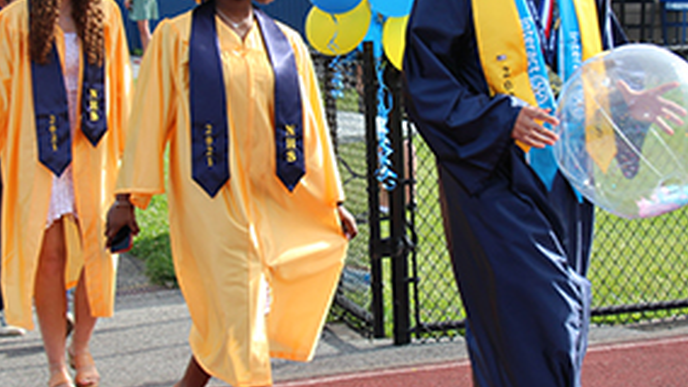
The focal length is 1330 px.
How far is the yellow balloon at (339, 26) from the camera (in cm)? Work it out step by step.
Edge pixels: (305, 24), (369, 24)
Physical size ≈ 31.1 cm
Apparent size = 369 - 305 = 64 px
Distance from the camera = focal length × physical size / apparent size = 1330 × 31.1 / 64 = 646.3 cm
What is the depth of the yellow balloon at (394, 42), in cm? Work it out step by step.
Edge pixels: (405, 15), (397, 69)
Physical size ≈ 25.2 cm
Apparent size = √((405 - 397)² + (69 - 15)²) = 55 px
Distance from the camera = focal length × physical size / apparent size = 1330 × 25.2 / 55 = 609.4 cm
